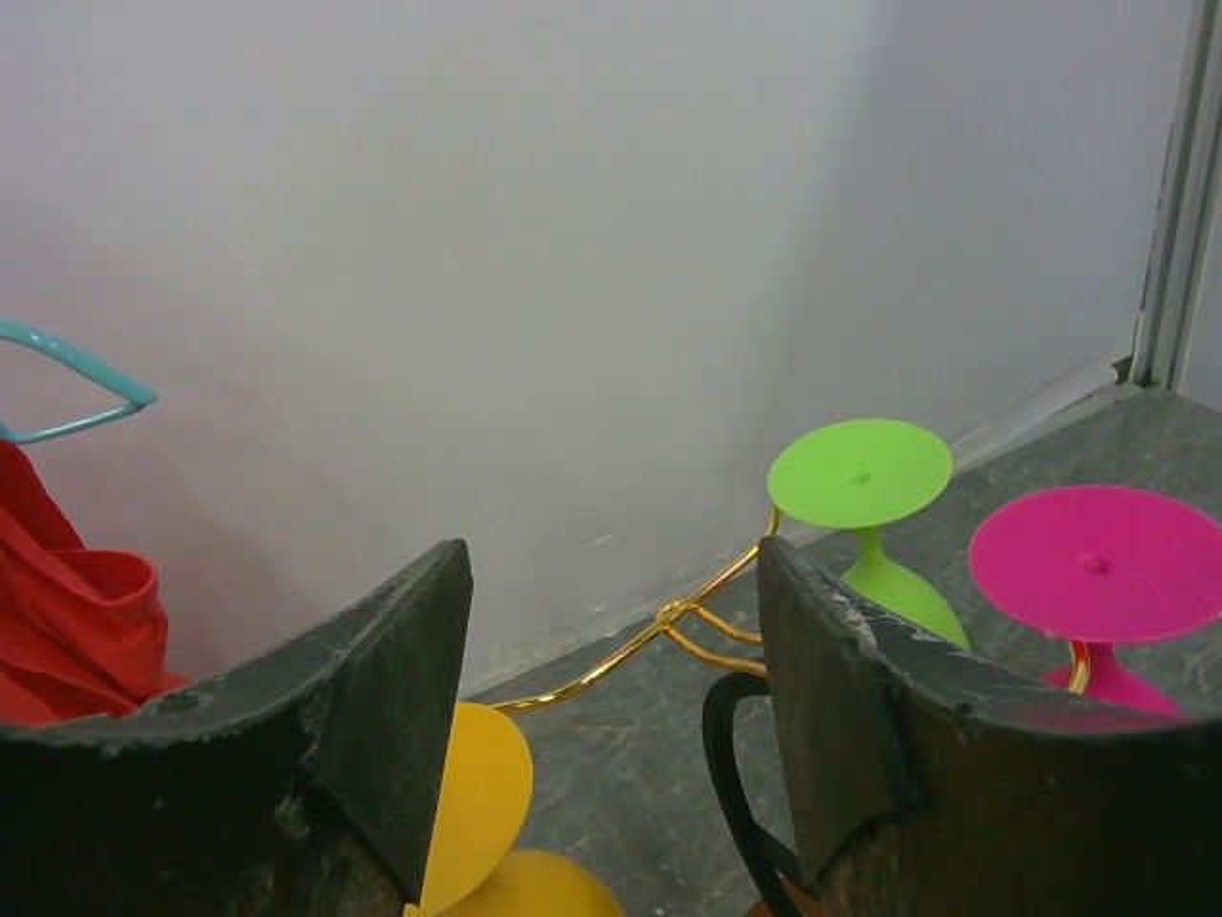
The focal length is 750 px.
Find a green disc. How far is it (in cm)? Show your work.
Location: (863, 472)
Edges: (770, 473), (949, 473)
Apparent span = 949 - 770 = 179 px
True span ≈ 7.5 cm
Depth = focal length × true span / apparent span = 750 × 7.5 / 179 = 31.4 cm
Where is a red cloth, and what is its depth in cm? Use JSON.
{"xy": [83, 616], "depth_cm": 33.9}
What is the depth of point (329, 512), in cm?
50.6
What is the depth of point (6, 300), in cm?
39.2
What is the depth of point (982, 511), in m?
0.64
